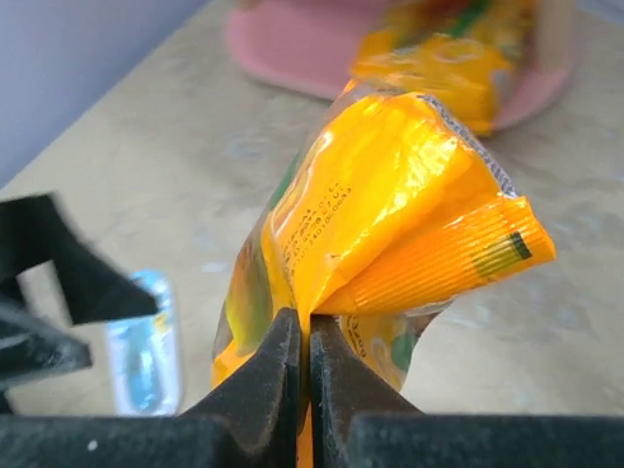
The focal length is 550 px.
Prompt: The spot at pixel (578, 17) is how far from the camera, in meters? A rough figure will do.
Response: Approx. 0.57 m

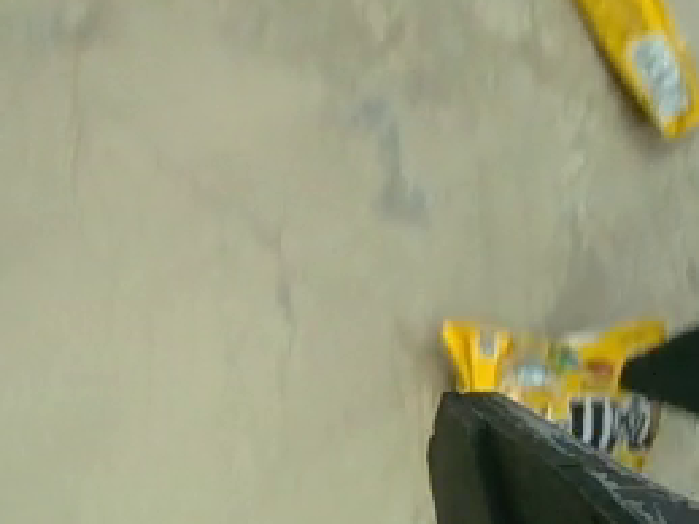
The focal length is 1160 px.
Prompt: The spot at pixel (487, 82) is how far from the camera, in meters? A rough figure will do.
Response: Approx. 0.55 m

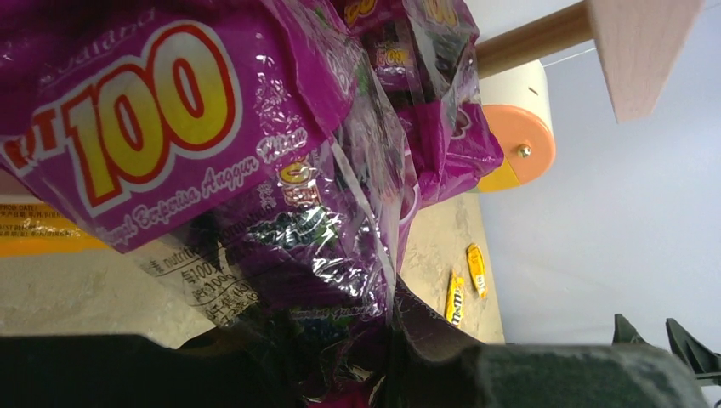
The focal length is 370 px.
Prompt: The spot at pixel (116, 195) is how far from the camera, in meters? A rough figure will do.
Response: Approx. 0.07 m

